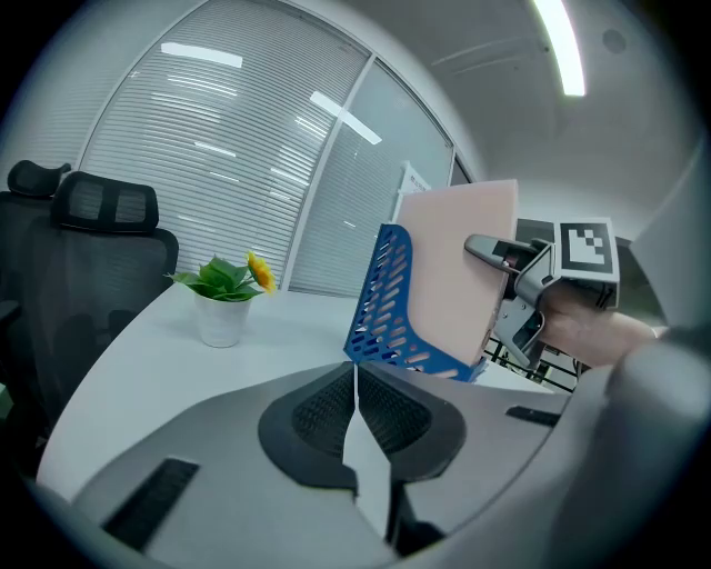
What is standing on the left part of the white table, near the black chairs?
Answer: It is an artificial-looking plant with green leaves and a yellow flower in a white pot.
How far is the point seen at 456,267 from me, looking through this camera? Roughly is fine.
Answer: 22cm
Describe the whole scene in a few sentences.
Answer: A white table in an office-like room holds a potted plant with a yellow flower, with black mesh-backed chairs on the left and glass panels with blinds behind. On the right, a hand-held gripper with a square black-and-white marker grips a pale pink, flat object at a blue perforated holder. The dark tips of another gripper are in the foreground.
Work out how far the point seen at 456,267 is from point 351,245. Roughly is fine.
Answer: 71cm
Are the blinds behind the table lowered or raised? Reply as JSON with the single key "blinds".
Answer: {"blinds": "lowered"}
